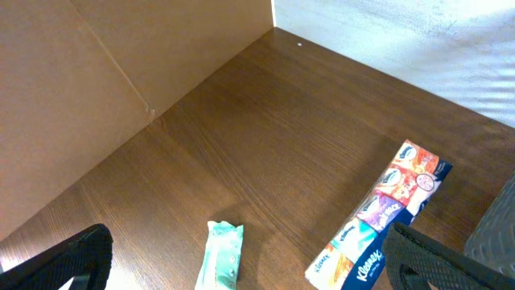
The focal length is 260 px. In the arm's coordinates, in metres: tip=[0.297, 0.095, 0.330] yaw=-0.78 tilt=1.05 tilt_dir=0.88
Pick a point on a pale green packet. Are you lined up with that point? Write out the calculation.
Pale green packet: at (220, 265)
Spot straight below the gripper: below the image
Offset right in the image: about -0.099 m
Offset up in the image: about 0.042 m
Image right, in the arm's axes = (cos(yaw), sin(yaw)) = (cos(-0.78), sin(-0.78)) = (0.711, -0.703)
Image up, in the arm's axes = (-sin(yaw), cos(yaw)) = (0.703, 0.711)
Move = offset right * image right + offset up * image up = -0.099 * (0.711, -0.703) + 0.042 * (0.703, 0.711) = (-0.041, 0.099) m
New position = tip + move = (0.297, 0.095) + (-0.041, 0.099) = (0.256, 0.194) m
Distance to move = sqrt((-0.041)^2 + 0.099^2) = 0.107 m
Lined up (within 0.02 m)? 0.107 >= 0.02, so no
